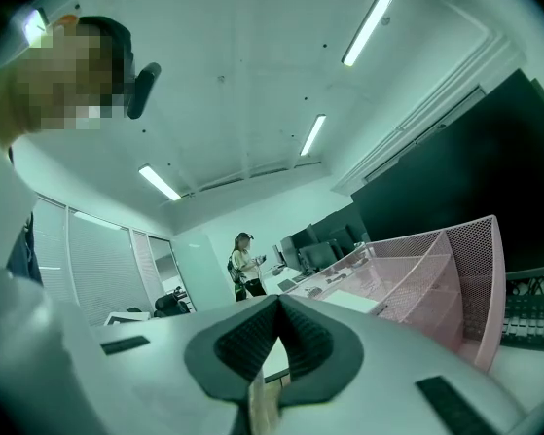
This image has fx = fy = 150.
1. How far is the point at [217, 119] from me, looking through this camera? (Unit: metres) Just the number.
2.18
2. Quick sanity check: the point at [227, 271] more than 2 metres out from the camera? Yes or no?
Yes.
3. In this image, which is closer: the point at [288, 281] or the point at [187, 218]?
point at [288, 281]
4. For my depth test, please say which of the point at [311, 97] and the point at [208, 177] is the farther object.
point at [208, 177]
